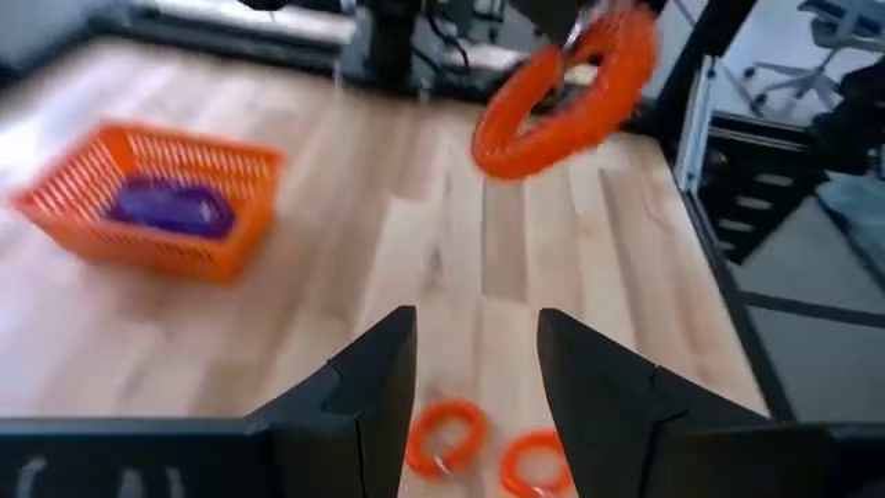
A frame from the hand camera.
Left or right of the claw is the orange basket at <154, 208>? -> left
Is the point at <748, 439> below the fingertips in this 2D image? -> yes
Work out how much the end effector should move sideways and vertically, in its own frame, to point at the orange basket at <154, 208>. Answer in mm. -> 227 to the left, then 25 down
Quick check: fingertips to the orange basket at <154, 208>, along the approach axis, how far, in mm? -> 223
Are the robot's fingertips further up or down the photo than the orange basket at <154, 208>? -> down
